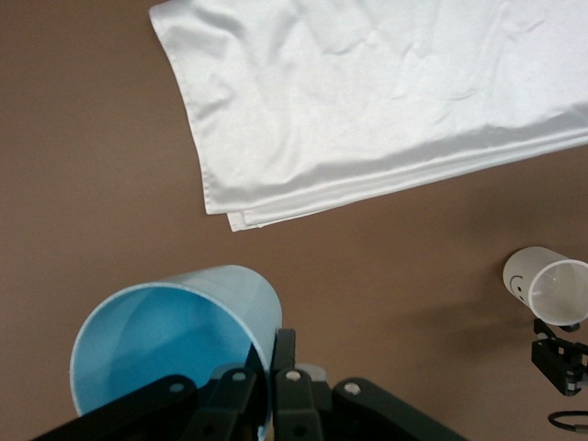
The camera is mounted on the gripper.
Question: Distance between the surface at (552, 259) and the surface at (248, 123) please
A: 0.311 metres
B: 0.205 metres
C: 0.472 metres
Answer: C

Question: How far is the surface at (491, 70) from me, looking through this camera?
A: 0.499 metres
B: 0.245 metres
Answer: A

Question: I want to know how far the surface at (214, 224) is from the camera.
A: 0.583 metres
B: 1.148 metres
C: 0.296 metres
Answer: A

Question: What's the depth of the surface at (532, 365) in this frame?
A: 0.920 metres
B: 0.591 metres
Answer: B

